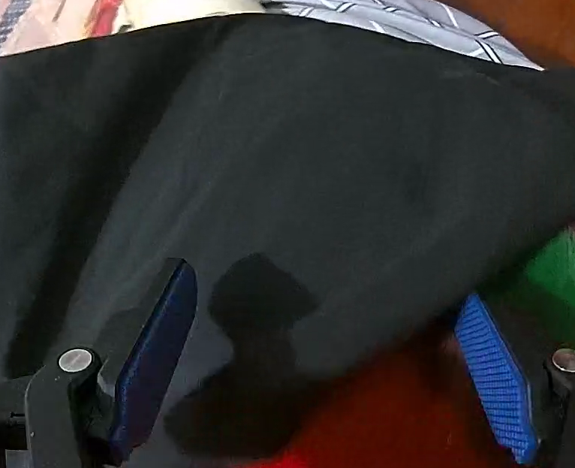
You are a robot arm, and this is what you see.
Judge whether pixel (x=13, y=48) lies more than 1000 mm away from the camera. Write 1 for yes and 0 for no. 0
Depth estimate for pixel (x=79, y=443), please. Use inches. 2.5
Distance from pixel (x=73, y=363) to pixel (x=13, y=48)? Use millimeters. 645
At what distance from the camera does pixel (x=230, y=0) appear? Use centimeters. 34.3
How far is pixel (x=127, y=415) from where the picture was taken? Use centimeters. 7.3
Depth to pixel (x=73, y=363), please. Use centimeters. 7.8
